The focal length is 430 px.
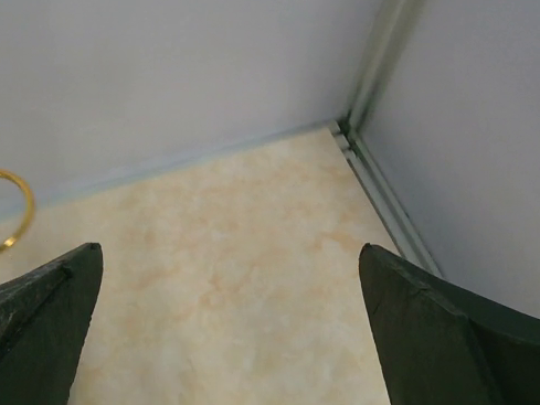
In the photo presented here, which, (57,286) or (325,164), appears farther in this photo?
(325,164)

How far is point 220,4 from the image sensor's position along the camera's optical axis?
41.0cm

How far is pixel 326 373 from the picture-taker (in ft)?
1.53

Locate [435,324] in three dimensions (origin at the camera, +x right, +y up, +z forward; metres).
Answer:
(0.036, -0.027, 0.097)

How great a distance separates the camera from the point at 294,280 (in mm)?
512

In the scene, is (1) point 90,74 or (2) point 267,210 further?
(2) point 267,210

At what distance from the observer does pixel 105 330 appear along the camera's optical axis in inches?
18.20

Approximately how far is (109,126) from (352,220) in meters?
0.32

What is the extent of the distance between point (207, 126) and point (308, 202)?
16.4 cm

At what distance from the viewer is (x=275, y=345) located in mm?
475

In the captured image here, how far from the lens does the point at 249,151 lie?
59.3 centimetres

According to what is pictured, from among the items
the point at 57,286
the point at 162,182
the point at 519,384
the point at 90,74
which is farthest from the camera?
the point at 162,182

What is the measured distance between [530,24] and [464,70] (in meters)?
0.08

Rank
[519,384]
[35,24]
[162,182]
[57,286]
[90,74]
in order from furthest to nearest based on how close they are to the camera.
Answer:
[162,182] → [90,74] → [35,24] → [57,286] → [519,384]

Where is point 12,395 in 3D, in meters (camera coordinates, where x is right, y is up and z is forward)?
(-0.054, -0.041, 0.088)

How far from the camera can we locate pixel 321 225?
0.55m

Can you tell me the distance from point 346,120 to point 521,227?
0.29 m

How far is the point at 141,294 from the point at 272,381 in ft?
0.56

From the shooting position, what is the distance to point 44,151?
484 mm

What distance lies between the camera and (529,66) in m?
0.38

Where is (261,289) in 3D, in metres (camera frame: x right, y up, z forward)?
(-0.011, -0.100, 0.503)

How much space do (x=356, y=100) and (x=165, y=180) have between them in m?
0.29
